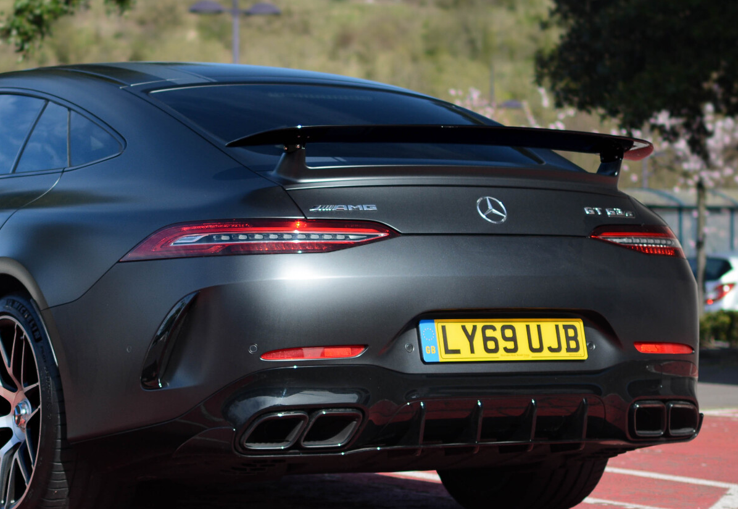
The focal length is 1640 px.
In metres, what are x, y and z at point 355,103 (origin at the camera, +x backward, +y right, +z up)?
(-5.67, -0.05, 0.52)

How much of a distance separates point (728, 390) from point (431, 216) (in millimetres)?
10158

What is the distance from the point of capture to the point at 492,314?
486 cm

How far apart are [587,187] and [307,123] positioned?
2.98ft

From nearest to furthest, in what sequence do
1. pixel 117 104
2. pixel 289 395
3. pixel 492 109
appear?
pixel 289 395 < pixel 117 104 < pixel 492 109

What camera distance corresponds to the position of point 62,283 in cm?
495

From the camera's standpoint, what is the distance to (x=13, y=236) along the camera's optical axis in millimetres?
5260

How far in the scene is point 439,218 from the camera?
15.9 ft

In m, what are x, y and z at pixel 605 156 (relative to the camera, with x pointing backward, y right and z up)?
(-5.47, 0.77, 0.32)

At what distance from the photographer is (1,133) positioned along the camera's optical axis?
5.90m

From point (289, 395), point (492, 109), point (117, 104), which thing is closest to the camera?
point (289, 395)

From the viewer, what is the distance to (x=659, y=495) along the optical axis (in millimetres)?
6939

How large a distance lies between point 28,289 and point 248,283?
89cm

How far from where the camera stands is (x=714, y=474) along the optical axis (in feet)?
25.7

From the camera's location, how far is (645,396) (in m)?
5.14

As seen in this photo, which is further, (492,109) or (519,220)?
(492,109)

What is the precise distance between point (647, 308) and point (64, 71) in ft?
7.42

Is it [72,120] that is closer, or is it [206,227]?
[206,227]

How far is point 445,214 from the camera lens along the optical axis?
15.9 ft

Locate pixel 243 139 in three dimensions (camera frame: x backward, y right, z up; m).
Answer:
(-4.84, -0.37, 0.34)

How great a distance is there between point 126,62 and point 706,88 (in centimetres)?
1589

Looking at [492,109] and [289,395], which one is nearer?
[289,395]

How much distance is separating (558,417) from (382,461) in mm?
557
